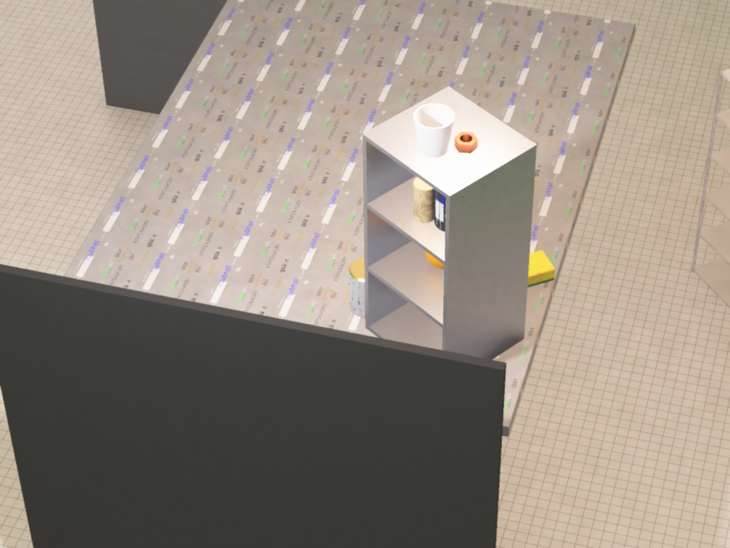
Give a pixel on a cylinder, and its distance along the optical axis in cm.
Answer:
(423, 202), 360.0 cm

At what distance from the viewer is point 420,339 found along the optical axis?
3.878 meters

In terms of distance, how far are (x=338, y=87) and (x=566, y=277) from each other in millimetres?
967

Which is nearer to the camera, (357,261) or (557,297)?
(357,261)

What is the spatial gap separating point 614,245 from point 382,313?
1.462 meters

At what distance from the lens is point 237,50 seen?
4.639 meters

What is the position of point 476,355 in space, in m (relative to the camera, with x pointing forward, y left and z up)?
(3.794, -0.224, -0.163)

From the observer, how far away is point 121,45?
5.522 meters

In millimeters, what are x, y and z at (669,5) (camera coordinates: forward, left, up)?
(6055, -976, 859)

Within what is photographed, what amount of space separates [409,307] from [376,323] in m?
0.083

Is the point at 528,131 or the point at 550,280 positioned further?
the point at 528,131

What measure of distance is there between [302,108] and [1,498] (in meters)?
1.189

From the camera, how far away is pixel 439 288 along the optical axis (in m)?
3.744

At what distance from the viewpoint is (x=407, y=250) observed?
382.8cm

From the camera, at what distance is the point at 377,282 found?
384.5cm

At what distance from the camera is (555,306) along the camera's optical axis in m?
5.038

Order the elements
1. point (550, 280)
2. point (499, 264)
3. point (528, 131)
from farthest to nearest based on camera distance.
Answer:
point (528, 131) > point (550, 280) > point (499, 264)

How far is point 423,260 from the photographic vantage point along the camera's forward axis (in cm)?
380.6
